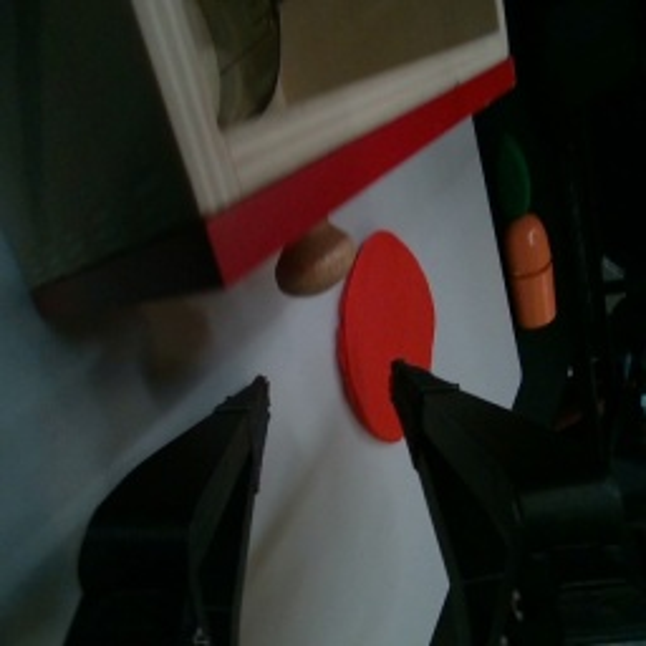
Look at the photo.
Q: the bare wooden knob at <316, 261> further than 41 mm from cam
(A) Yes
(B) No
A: A
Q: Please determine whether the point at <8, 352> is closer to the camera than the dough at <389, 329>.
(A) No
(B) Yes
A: B
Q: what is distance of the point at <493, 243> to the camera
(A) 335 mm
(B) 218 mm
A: A
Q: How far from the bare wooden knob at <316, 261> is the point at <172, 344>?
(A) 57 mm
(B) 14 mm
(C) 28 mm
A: A
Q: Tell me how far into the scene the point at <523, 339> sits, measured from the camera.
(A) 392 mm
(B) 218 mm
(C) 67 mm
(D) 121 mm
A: A
